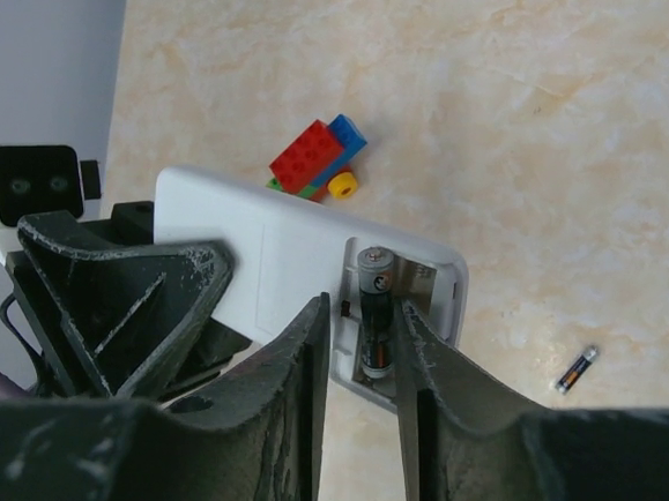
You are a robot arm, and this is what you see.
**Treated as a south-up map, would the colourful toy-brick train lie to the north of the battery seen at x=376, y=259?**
No

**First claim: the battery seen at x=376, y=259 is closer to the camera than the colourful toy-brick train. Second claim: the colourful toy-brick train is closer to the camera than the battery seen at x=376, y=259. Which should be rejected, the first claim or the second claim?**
The second claim

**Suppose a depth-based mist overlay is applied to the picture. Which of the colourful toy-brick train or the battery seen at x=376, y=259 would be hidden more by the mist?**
The colourful toy-brick train

